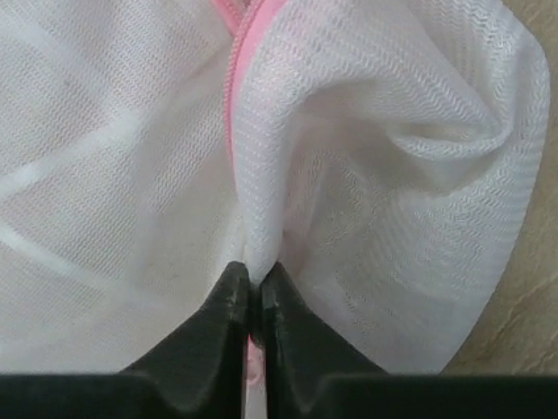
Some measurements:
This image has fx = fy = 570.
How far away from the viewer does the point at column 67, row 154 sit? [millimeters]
134 millimeters

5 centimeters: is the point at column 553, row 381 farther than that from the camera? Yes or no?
no

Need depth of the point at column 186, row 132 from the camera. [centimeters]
13.6 centimeters

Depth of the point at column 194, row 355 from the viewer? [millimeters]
85 millimeters

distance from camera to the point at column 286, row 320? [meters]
0.101 meters

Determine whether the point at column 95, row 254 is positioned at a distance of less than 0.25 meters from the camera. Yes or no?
yes

